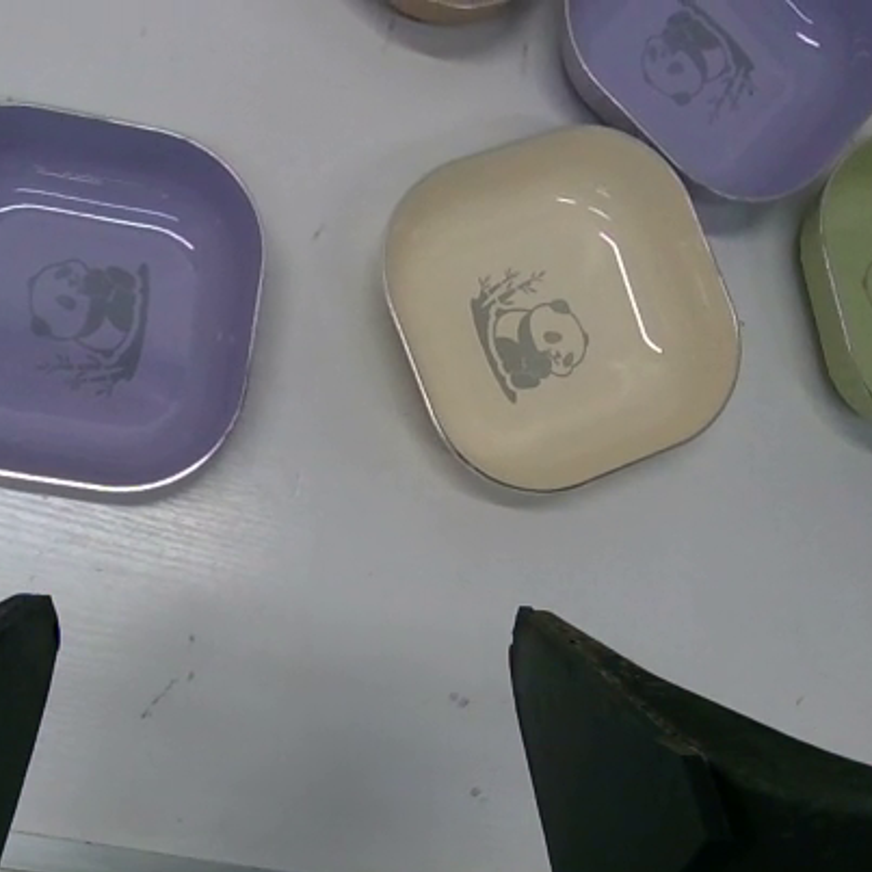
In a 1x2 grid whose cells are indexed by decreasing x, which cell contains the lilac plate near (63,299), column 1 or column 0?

column 1

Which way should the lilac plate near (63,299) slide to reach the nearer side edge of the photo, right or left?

left

